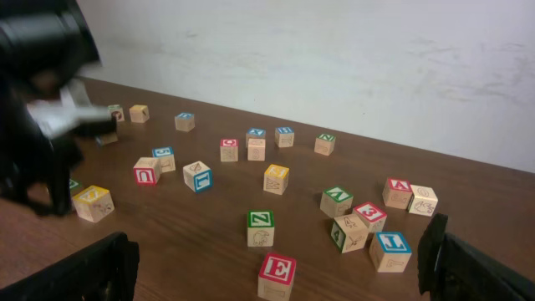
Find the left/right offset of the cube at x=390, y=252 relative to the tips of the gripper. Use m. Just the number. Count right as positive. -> 0.131
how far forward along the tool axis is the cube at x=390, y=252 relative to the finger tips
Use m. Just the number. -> 0.142
